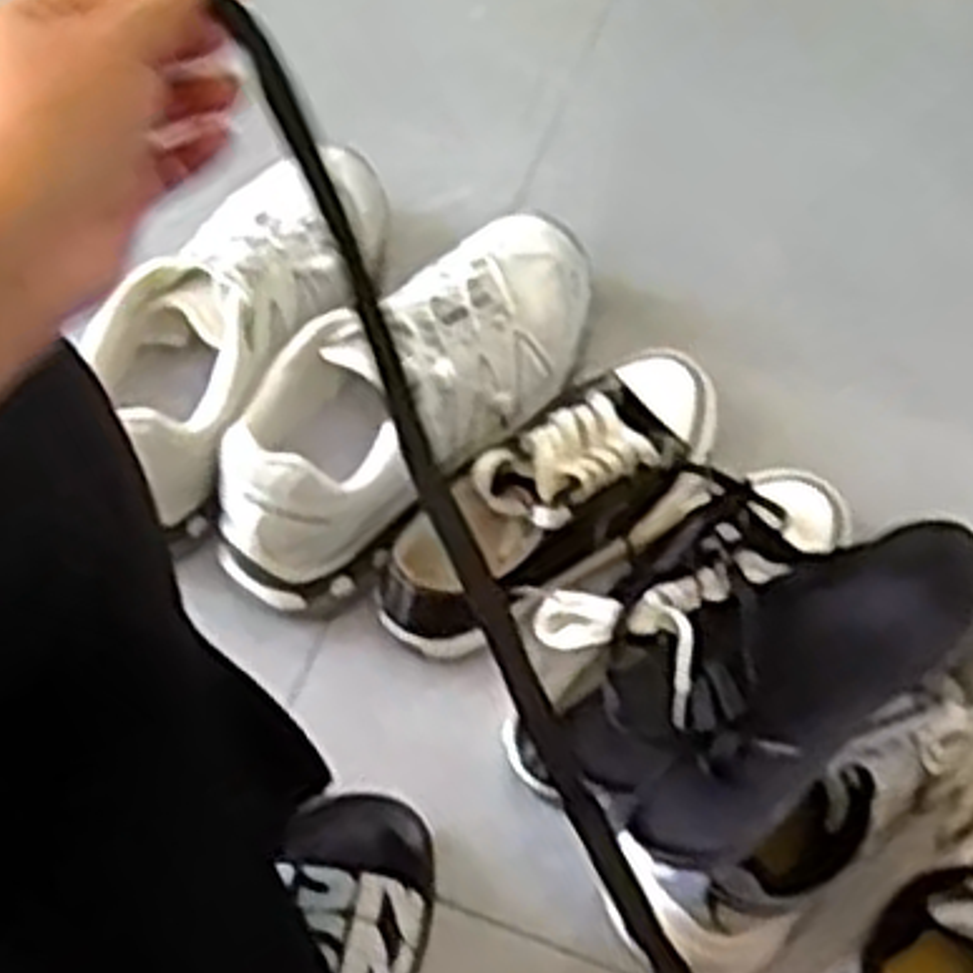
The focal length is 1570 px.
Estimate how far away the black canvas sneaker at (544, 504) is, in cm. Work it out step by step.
Edges: (382, 627), (713, 386)
Actual size across the line of sight ≈ 24.3 cm
Apparent size = sqrt((713 - 382)^2 + (627 - 386)^2) = 409 px
Distance from the camera = focal length * actual size / apparent size = 1570 * 24.3 / 409 = 93.3 cm
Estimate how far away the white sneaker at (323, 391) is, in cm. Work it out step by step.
Edges: (220, 565), (570, 230)
Actual size across the line of sight ≈ 29.2 cm
Apparent size = sqrt((570 - 220)^2 + (565 - 230)^2) = 484 px
Distance from the camera = focal length * actual size / apparent size = 1570 * 29.2 / 484 = 94.7 cm
